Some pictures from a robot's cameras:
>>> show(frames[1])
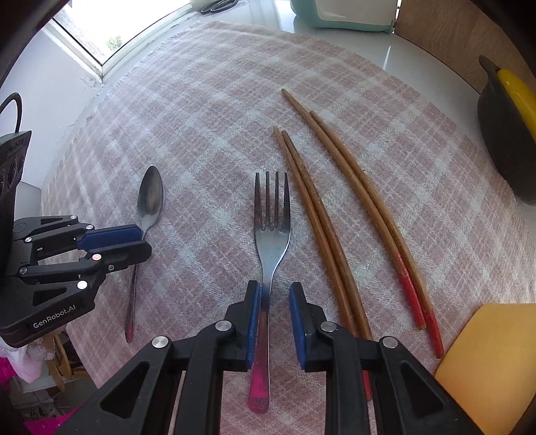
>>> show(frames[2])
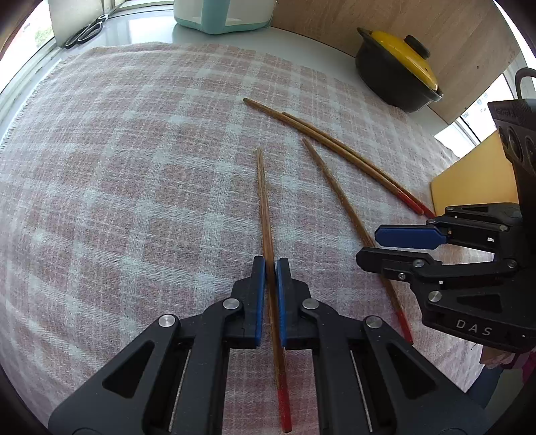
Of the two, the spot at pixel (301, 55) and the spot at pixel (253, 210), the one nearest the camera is the spot at pixel (253, 210).
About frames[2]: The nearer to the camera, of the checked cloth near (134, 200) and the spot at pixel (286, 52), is the checked cloth near (134, 200).
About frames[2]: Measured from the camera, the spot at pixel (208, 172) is 138 mm away.
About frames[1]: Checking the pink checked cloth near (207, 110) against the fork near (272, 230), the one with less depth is the fork.
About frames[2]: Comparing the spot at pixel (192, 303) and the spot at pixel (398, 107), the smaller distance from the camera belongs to the spot at pixel (192, 303).
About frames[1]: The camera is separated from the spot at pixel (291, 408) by 113 mm.
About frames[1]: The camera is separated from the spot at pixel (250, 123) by 154 mm.
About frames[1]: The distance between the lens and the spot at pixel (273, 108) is 153 mm.
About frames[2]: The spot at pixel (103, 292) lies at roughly 92 mm from the camera.
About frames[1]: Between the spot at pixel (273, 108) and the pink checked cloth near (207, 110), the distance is 64 mm.
